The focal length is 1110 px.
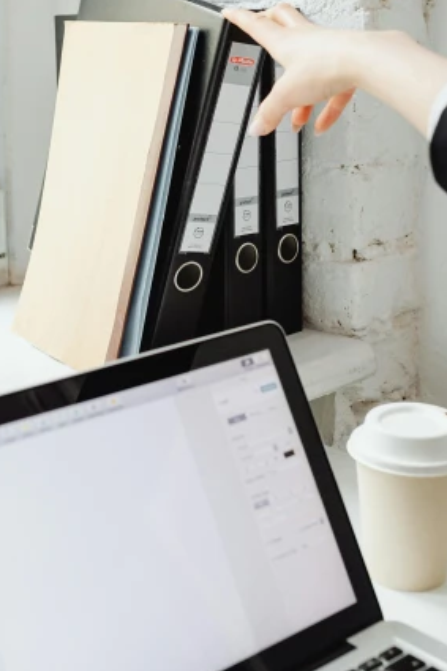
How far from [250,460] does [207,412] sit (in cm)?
5

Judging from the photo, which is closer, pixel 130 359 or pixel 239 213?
pixel 130 359

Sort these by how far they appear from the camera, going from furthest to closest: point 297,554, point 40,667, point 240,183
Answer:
1. point 240,183
2. point 297,554
3. point 40,667

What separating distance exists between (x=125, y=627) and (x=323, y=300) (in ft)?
2.04

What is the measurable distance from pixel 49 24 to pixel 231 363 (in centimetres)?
81

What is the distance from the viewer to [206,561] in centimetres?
72

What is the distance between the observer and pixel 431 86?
28.5 inches

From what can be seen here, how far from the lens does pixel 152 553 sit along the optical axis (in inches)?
27.7

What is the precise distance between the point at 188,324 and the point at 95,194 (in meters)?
0.17

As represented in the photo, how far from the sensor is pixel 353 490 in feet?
3.53

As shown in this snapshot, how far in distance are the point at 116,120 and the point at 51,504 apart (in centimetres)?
53

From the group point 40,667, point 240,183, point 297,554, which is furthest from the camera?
point 240,183

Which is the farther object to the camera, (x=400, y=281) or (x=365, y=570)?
(x=400, y=281)

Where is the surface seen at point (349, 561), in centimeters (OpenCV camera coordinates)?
(9, 16, 79)

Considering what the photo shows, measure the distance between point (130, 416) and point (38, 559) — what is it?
0.11 meters

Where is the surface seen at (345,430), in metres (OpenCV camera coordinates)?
(0.14, 0.11, 1.26)

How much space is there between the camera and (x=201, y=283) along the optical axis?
1.09 metres

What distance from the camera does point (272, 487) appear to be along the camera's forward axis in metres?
0.77

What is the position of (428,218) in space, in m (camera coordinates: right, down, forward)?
(0.23, -0.13, 1.23)

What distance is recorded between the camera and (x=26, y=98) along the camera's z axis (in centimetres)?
141

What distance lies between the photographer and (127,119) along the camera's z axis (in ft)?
3.54

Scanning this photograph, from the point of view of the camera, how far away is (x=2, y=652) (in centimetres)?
63

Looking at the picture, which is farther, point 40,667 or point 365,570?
point 365,570
